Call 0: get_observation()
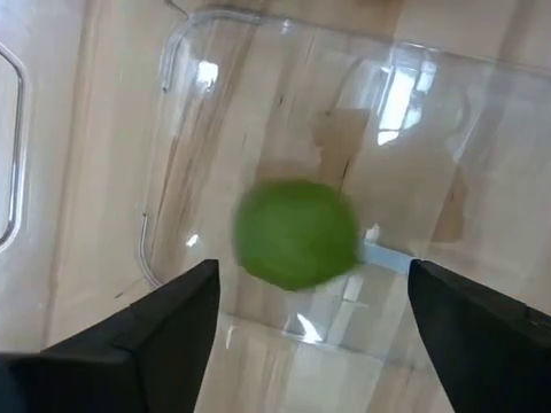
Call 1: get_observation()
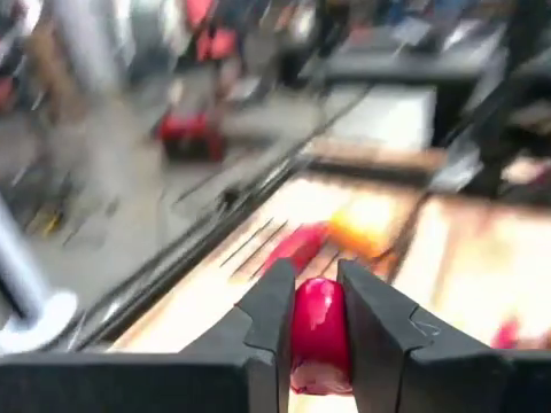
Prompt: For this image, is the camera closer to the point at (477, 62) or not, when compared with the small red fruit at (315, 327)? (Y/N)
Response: N

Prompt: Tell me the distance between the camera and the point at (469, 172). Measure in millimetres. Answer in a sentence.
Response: It's 650 mm away.

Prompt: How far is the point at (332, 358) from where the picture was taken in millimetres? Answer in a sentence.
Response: Its depth is about 84 mm.

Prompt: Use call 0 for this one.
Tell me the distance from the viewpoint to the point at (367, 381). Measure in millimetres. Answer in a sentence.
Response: I'd say 189 mm.

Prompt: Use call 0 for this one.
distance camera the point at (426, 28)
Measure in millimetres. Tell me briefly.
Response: Around 155 mm.

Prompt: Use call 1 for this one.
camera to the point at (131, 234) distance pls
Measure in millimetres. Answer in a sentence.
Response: It's about 2276 mm away.

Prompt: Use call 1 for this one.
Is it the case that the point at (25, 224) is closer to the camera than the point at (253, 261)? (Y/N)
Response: N

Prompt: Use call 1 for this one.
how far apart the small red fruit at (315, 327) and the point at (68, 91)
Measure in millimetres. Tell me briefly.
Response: About 4751 mm.

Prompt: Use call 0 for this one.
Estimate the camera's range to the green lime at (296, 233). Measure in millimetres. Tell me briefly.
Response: Close to 136 mm.

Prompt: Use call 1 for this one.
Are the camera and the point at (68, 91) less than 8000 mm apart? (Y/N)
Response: Y

